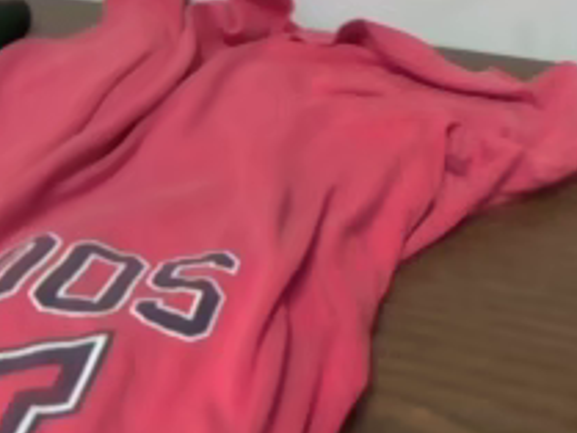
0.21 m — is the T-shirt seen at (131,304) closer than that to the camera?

nope

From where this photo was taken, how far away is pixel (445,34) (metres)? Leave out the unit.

0.607

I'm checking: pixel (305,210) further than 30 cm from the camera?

yep

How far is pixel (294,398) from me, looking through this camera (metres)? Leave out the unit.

0.314

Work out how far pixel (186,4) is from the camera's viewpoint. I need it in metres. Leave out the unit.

0.599

